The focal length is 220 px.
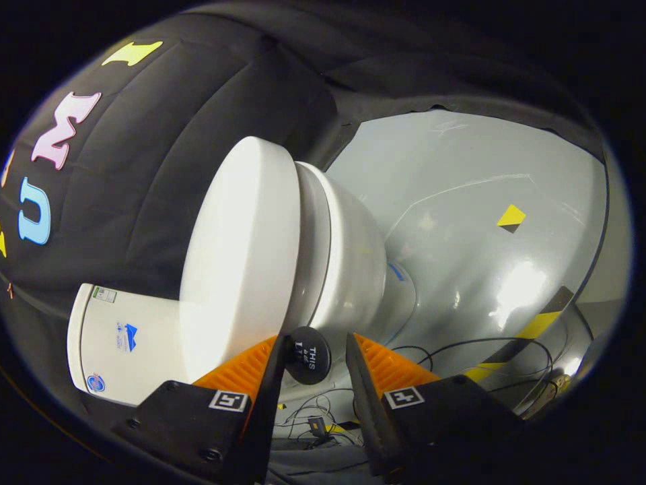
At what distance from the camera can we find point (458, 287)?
0.305 meters

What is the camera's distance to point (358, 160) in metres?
0.605

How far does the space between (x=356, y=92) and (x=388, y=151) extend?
0.355m

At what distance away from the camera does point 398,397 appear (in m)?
0.058

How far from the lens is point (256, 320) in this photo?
12.4cm

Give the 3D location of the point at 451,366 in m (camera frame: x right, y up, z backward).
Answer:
(0.203, -0.216, -0.248)

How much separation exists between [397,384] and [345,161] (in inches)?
26.73

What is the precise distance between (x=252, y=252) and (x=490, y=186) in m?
0.416

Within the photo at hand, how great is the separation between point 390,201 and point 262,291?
1.387 ft

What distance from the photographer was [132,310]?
0.313 meters

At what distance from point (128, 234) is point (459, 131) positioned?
103.7cm

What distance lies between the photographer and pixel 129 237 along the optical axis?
0.551 meters

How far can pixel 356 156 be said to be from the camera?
0.619 meters

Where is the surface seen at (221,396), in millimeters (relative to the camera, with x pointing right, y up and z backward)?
(-38, -67, -57)

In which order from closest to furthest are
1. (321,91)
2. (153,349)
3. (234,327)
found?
(234,327) → (153,349) → (321,91)

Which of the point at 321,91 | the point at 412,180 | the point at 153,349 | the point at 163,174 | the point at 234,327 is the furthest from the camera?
the point at 321,91

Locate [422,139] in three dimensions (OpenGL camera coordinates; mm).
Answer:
(253, 300, -459)

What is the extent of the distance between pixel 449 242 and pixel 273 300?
0.337 metres

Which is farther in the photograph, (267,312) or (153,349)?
(153,349)

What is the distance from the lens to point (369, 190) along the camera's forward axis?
53.3cm

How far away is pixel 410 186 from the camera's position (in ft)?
1.467

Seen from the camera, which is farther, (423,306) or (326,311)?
(423,306)

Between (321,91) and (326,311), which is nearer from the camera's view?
(326,311)
